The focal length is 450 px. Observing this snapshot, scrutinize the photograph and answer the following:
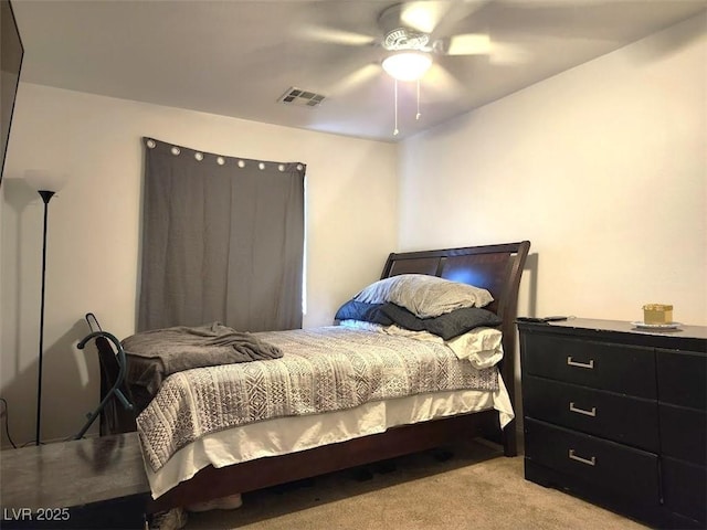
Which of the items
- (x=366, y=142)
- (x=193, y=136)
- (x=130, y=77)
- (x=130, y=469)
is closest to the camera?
(x=130, y=469)

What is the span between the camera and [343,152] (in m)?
4.09

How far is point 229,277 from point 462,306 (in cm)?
176

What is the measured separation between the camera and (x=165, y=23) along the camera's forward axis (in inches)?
88.7

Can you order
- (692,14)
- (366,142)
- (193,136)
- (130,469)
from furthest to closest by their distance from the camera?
(366,142)
(193,136)
(692,14)
(130,469)

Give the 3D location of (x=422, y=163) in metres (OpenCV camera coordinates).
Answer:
(0.61, -0.89, 4.01)

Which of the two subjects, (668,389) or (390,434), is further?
(390,434)

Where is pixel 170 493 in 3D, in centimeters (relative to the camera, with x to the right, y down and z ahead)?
(-74, 93, 185)

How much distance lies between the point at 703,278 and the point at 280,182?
285 centimetres

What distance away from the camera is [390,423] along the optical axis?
2.36 m

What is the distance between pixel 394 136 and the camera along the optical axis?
4.13 metres

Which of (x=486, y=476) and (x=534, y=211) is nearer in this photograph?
(x=486, y=476)

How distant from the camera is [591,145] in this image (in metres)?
2.70

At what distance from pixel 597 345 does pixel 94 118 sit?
337cm

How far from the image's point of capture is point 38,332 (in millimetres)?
2916

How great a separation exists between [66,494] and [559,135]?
3.02m

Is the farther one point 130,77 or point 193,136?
point 193,136

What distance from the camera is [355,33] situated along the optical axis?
7.68 ft

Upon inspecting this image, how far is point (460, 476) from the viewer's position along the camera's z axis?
98.6 inches

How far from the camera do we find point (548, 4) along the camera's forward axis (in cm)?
213

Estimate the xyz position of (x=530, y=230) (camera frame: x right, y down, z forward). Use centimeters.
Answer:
(119, -23, 305)

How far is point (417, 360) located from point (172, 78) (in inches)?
90.4

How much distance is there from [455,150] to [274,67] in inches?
63.5
